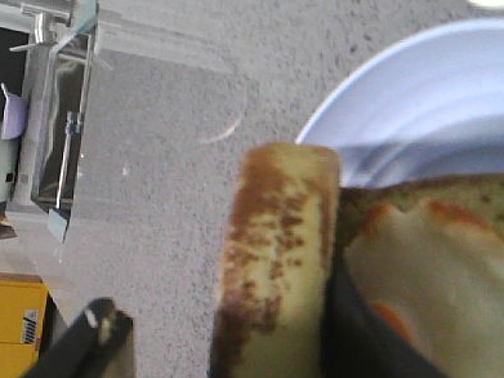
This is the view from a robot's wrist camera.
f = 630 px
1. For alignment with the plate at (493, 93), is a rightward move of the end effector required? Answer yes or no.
Yes.
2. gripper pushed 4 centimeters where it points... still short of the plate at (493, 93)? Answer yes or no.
Yes.
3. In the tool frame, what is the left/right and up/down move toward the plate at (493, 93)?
8.1 centimeters to the right / 2.5 centimeters up.
